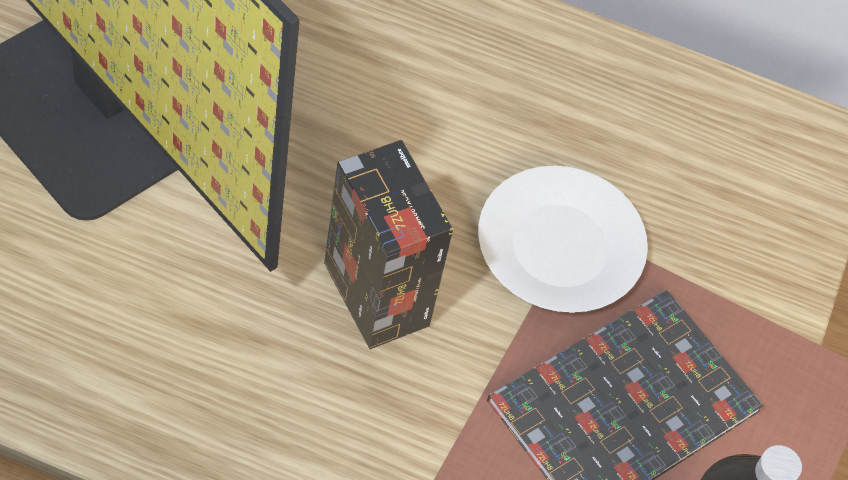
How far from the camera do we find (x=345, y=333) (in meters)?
1.69

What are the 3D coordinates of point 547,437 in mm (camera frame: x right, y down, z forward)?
(111, 177, 1644)

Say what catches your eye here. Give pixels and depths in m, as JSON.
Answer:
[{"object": "plate", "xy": [562, 239], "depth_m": 1.766}, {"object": "book", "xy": [626, 398], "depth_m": 1.673}]

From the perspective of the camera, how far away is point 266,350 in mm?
1673

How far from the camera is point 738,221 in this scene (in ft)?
5.92

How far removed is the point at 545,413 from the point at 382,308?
179 millimetres

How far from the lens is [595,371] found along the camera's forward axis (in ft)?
5.53

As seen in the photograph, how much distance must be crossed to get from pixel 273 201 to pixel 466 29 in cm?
44.5

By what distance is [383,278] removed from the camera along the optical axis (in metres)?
1.57

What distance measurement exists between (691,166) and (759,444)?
1.006ft

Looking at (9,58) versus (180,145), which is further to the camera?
(9,58)

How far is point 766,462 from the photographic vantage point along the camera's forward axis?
4.332ft

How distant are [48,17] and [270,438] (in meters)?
0.45

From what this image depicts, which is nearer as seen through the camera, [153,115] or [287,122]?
[287,122]

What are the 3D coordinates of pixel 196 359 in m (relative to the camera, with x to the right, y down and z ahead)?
(-0.206, 0.108, 1.660)

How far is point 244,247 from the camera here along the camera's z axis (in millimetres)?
1726

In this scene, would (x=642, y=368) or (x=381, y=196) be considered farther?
(x=642, y=368)

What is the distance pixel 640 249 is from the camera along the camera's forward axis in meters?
1.75
